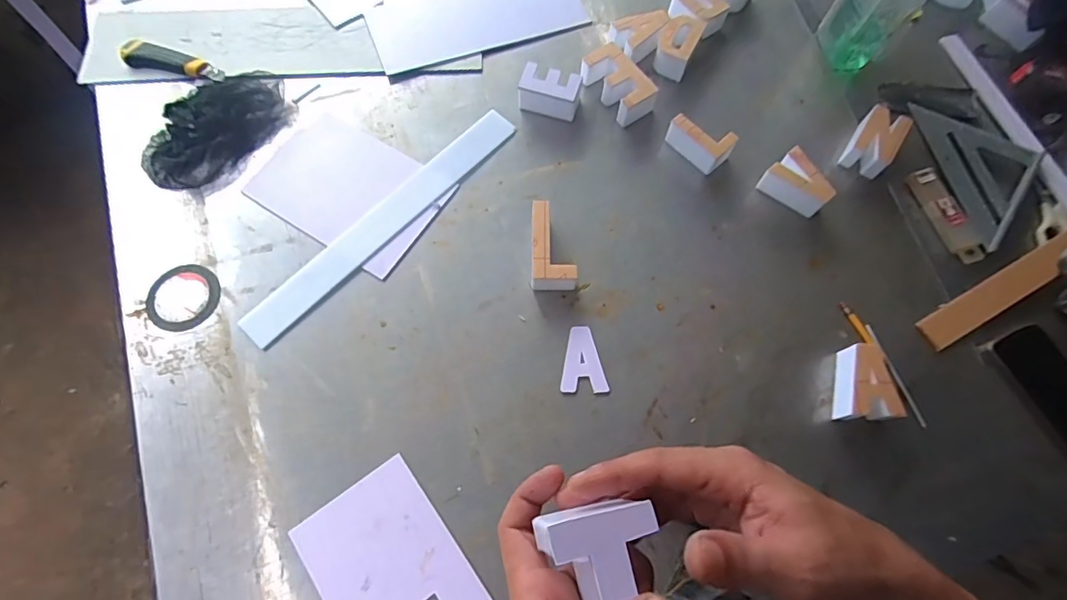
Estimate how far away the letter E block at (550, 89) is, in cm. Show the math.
Edges: (518, 84), (579, 100)
Physical size ≈ 9.0 cm
Apparent size = sqrt((579 - 518)^2 + (100 - 84)^2) = 63 px
Focal length ≈ 510 px
Distance = focal length * physical size / apparent size = 510 * 9.0 / 63 = 72.9 cm
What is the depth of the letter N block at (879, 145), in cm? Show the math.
Edges: (903, 115), (867, 178)
Physical size ≈ 10.0 cm
Apparent size = sqrt((903 - 867)^2 + (178 - 115)^2) = 73 px
Distance = focal length * physical size / apparent size = 510 * 10.0 / 73 = 69.9 cm
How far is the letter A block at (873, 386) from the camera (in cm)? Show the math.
Edges: (868, 343), (868, 420)
Physical size ≈ 8.8 cm
Apparent size = 420 - 343 = 77 px
Distance = focal length * physical size / apparent size = 510 * 8.8 / 77 = 58.3 cm
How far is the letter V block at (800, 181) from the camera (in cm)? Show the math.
Edges: (773, 163), (815, 213)
Physical size ≈ 8.7 cm
Apparent size = sqrt((815 - 773)^2 + (213 - 163)^2) = 65 px
Distance = focal length * physical size / apparent size = 510 * 8.7 / 65 = 68.3 cm
